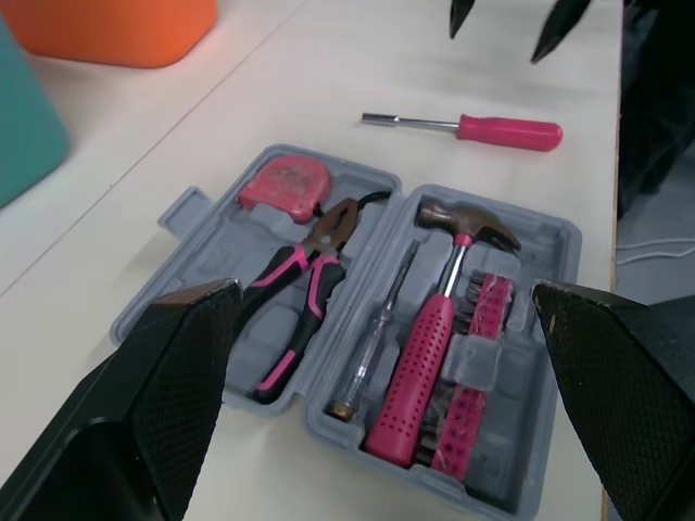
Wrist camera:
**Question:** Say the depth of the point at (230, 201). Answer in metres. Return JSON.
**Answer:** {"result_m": 0.321}

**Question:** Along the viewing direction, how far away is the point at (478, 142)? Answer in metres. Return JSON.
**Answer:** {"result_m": 0.377}

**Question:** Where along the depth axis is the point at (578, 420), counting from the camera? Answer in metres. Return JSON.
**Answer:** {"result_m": 0.082}

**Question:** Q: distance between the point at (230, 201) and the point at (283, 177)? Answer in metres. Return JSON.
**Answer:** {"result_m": 0.044}

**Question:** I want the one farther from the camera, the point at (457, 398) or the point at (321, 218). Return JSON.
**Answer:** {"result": "point at (321, 218)"}

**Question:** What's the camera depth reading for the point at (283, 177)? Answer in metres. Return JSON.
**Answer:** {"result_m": 0.327}

